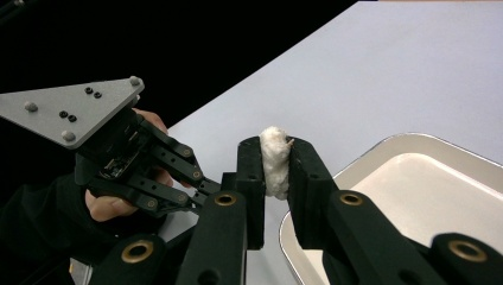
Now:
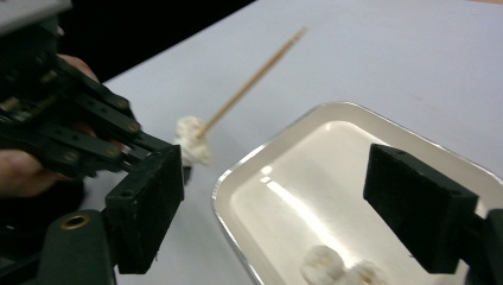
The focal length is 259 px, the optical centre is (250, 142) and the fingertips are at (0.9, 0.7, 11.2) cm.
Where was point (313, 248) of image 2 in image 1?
out of view
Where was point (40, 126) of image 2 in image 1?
[129, 178]
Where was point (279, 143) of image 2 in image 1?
[346, 177]
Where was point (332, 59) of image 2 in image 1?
[401, 85]
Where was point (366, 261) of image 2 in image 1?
out of view
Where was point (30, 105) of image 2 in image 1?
[122, 162]
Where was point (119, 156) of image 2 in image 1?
[186, 201]
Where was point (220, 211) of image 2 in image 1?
[286, 248]
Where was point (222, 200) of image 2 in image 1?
[288, 236]
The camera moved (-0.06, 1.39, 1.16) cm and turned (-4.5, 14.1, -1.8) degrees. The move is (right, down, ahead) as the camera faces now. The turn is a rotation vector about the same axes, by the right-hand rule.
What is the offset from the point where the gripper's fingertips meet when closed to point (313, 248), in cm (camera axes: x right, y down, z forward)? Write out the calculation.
In image 1: out of view, so can't triangulate
Estimated depth ~ 17.1 cm
Right of the camera = (x - centre x) * depth / focal length = (313 - 250) * 17.1 / 259 = 4.2 cm
Down from the camera = (y - centre y) * depth / focal length = (248 - 142) * 17.1 / 259 = 7.0 cm
From the fingertips = (right, down, depth) - fingertips = (4.2, 7.0, 17.1) - (0.9, 0.7, 11.2) = (3.3, 6.3, 5.9) cm
Between the fingers? no
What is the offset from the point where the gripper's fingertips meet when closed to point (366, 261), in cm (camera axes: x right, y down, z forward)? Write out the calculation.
In image 1: out of view, so can't triangulate
Estimated depth ~ 16.0 cm
Right of the camera = (x - centre x) * depth / focal length = (366 - 250) * 16.0 / 259 = 7.2 cm
Down from the camera = (y - centre y) * depth / focal length = (261 - 142) * 16.0 / 259 = 7.4 cm
From the fingertips = (right, down, depth) - fingertips = (7.2, 7.4, 16.0) - (0.9, 0.7, 11.2) = (6.3, 6.7, 4.8) cm
Between the fingers? no
